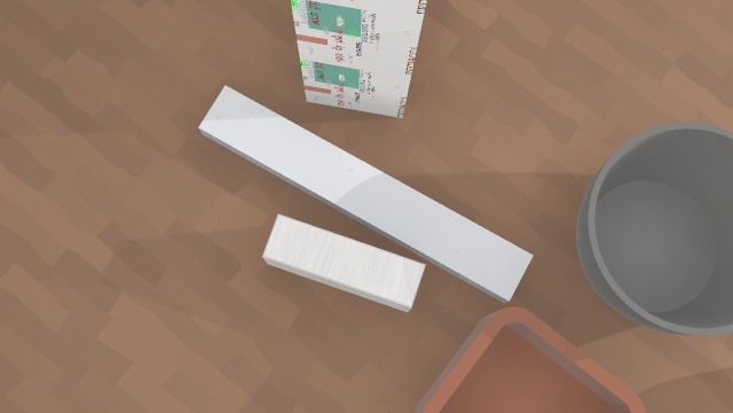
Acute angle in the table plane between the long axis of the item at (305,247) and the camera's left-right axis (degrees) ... 19
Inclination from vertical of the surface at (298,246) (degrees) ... 90
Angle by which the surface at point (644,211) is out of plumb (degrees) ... 90
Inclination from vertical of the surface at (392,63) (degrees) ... 0
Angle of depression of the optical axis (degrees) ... 78
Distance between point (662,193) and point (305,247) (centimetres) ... 20.1
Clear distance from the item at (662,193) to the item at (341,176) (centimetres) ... 2.3
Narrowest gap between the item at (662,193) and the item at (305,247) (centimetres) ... 7.7
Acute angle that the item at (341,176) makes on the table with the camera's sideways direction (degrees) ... 29
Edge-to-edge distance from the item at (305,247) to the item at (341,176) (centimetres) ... 0.7
